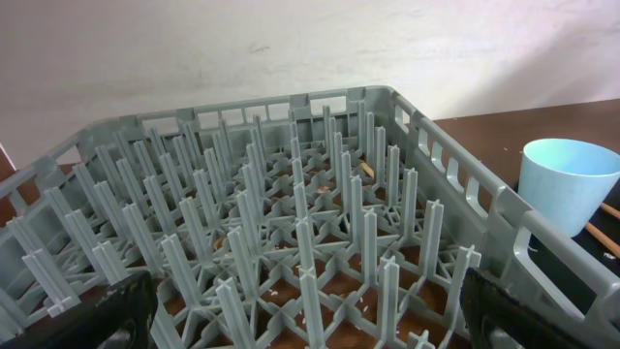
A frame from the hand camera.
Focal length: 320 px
How far must the jaws travel forward to reach the level of the rack pegs located at x=303, y=229 (metres)? Digits only.
0.144
Question for the scene: gripper goes 0.1 metres ahead in its facing direction — is the blue cup located at x=573, y=185 still beyond it?
yes
The blue cup located at x=573, y=185: left or right of the hand?
right
Exercise: find the lateral displacement from the fingertips to the rack pegs located at x=303, y=229. (Unit: metres) Digits only. Use signs: + is right.
-0.006
